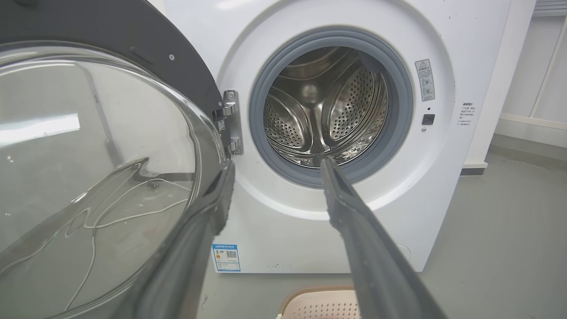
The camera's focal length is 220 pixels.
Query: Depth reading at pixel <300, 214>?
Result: about 0.560 metres
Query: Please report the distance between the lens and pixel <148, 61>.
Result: about 0.268 metres
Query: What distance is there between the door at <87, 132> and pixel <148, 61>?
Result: about 0.112 metres
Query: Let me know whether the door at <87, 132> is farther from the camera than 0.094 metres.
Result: yes
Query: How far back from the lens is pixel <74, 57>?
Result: about 0.204 metres
